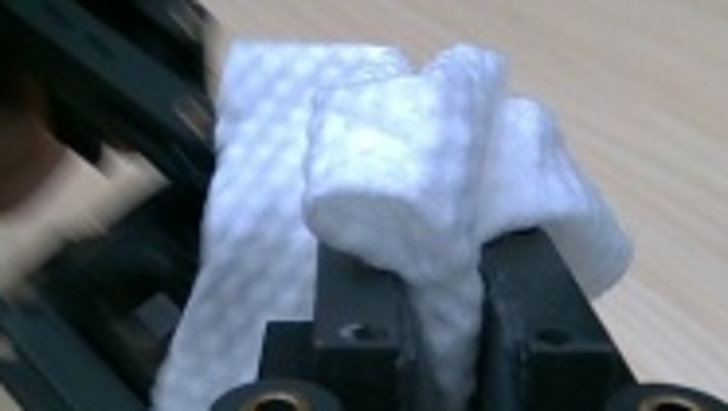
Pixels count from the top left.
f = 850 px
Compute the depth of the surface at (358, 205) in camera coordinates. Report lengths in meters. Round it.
Maybe 0.09 m.
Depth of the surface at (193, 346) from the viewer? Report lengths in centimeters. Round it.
10 cm from the camera.
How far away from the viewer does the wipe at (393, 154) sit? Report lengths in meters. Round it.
About 0.09 m.
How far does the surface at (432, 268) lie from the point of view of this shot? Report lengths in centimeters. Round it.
It's 9 cm away.
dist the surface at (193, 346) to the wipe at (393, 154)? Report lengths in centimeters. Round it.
approx 3 cm
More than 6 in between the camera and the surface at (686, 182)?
Yes.
